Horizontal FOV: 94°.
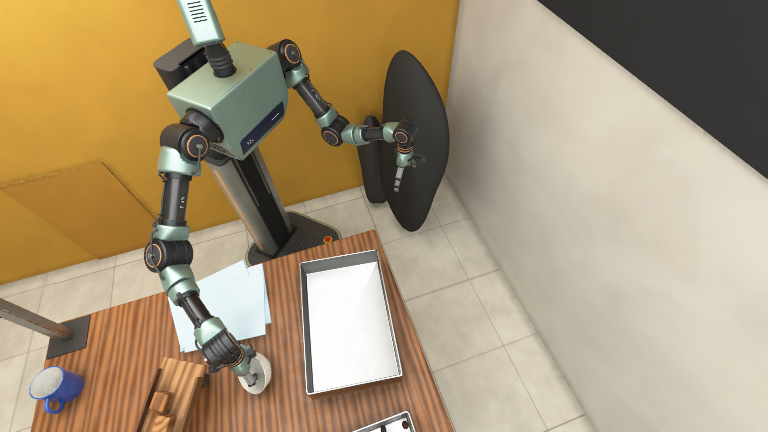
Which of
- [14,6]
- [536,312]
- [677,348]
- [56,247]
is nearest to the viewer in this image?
[677,348]

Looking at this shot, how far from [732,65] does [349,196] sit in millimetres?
1994

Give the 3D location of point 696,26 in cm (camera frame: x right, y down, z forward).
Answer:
(68.9, -41.8, 79.6)

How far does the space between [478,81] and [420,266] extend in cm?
106.7

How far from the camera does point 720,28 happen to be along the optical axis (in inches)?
29.72

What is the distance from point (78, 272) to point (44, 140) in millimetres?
981

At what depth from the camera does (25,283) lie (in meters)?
2.173

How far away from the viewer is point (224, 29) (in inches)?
58.58

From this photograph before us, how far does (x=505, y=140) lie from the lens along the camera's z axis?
1.682m

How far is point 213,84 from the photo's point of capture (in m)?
1.050

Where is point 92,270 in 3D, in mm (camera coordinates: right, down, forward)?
(-1786, 334, 2211)

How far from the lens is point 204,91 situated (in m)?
1.031

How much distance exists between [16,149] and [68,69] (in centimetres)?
50.3

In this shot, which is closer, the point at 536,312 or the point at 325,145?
the point at 536,312

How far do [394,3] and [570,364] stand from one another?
1849mm

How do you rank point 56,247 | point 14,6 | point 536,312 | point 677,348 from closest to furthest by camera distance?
point 677,348, point 14,6, point 536,312, point 56,247

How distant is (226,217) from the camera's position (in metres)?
2.347

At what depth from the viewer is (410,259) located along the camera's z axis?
2.190m

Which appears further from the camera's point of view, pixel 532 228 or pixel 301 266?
pixel 532 228

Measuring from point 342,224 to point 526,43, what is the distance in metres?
1.463

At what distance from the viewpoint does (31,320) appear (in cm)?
107.5

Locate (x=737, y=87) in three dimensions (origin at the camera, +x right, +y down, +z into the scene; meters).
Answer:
(0.740, -0.269, 0.755)

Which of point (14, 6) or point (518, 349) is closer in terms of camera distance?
point (14, 6)
